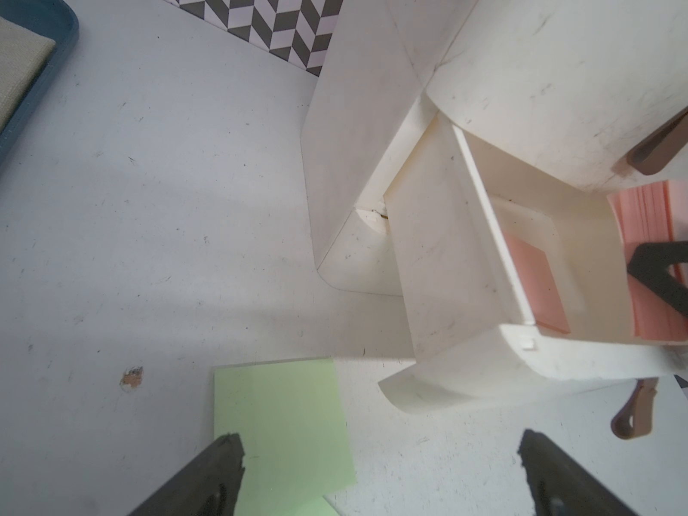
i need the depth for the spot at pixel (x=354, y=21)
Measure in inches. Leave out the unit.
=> 8.6
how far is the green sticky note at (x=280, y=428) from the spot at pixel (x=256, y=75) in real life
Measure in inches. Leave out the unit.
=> 13.6
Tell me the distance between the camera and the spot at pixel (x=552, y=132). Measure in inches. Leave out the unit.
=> 5.7
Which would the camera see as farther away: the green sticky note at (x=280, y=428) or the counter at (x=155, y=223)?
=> counter
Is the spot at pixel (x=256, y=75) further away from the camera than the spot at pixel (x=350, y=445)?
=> yes
